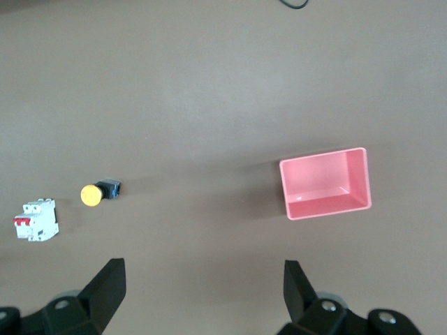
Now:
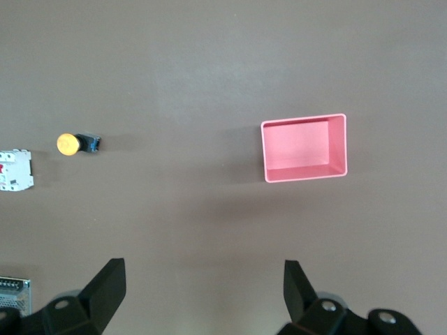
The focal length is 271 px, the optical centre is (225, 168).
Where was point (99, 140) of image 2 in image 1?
[119, 185]
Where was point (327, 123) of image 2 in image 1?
[346, 155]
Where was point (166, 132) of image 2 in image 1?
[184, 173]
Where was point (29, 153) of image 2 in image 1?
[53, 201]
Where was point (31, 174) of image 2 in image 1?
[56, 222]
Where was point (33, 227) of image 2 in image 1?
[61, 272]
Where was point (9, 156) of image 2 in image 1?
[35, 208]
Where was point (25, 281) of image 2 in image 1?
hidden
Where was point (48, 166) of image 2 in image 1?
[72, 213]
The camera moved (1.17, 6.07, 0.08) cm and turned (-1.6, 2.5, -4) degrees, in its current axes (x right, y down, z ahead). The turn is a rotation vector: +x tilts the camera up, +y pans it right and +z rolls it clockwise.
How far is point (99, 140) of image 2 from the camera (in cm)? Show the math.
In image 1: (119, 185)
Lens distortion: small
Without the rotation = (119, 185) rotated by (1.6, -2.5, 4) degrees = (105, 170)
Parallax in y = 170 − 140 = 30 px
Pixels from centre = 170 − 168 = 2 px
Depth = (focal length × move down − pixels from centre × move ahead) / parallax = (271 × 6.07 − 2 × 0.08) / 30 = (1644.97 − 0.16) / 30 = 1644.81 / 30 = 54.8 cm
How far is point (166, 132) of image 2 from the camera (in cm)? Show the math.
In image 1: (184, 173)
Lens distortion: small
Without the rotation = (184, 173) rotated by (1.6, -2.5, 4) degrees = (172, 162)
Parallax in y = 162 − 132 = 30 px
Pixels from centre = 162 − 168 = -6 px
Depth = (focal length × move down − pixels from centre × move ahead) / parallax = (271 × 6.07 − (-6) × 0.08) / 30 = (1644.97 − (-0.48)) / 30 = 1645.45 / 30 = 54.8 cm
